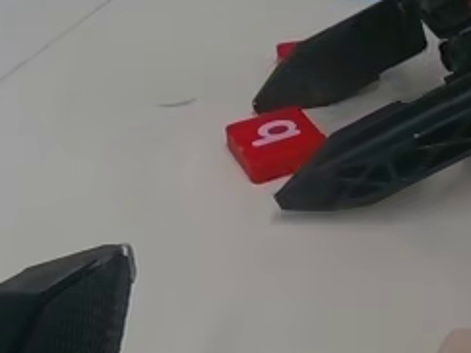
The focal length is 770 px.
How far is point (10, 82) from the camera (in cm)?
36.3
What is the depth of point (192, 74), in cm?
36.2
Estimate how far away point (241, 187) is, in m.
0.289
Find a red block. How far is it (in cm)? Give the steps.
Pixel: (272, 146)
Edge pixels: (236, 157), (317, 130)
Size in pixels = sqrt((317 - 236)^2 + (157 - 130)^2) = 85 px
Actual size: about 3.3 cm
Depth = focal length * actual size / size in pixels = 770 * 3.3 / 85 = 29.9 cm
